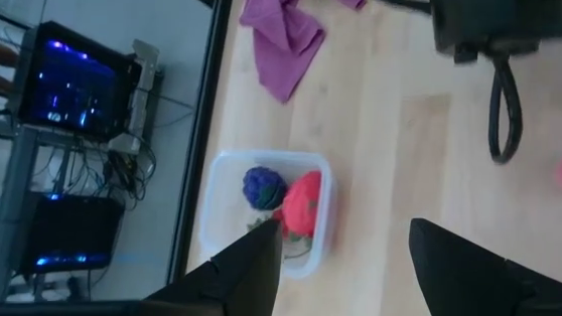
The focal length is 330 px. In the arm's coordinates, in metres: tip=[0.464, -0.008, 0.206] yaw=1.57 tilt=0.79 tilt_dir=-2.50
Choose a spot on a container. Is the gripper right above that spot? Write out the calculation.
Container: pixel (228, 211)
Where the gripper would land: (457, 252)
Gap right in the image: about -0.263 m
Gap up in the image: about 0.056 m
Image right, in the arm's axes = (cos(yaw), sin(yaw)) = (cos(1.57), sin(1.57)) = (0.001, 1.000)
Image up, in the arm's axes = (-sin(yaw), cos(yaw)) = (-1.000, 0.001)
Move = gap right * image right + gap up * image up = -0.263 * (0.001, 1.000) + 0.056 * (-1.000, 0.001) = (-0.056, -0.263) m
Target = tip + move = (0.464, -0.008) + (-0.056, -0.263) = (0.408, -0.271) m
Length of the move = sqrt((-0.056)^2 + (-0.263)^2) = 0.269 m
Lined up (within 0.02 m)? 0.269 >= 0.02, so no
